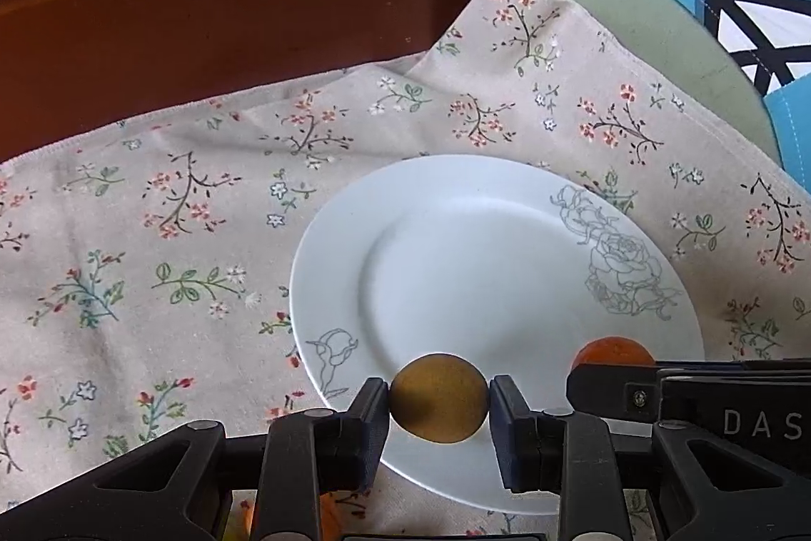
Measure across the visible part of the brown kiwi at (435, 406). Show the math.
True span ~ 2.5 cm
Edge pixels: (424, 438), (455, 356)
Span in pixels = sqrt((455 - 424)**2 + (438 - 356)**2) = 88 px
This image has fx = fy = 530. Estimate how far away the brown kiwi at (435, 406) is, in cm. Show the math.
Distance from the camera = focal length * true span / span in pixels = 530 * 2.5 / 88 = 15.1 cm
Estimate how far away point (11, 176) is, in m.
0.233
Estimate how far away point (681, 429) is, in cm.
9.3
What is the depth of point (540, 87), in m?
0.354
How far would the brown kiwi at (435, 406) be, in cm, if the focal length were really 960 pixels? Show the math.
Distance from the camera = focal length * true span / span in pixels = 960 * 2.5 / 88 = 27.3 cm
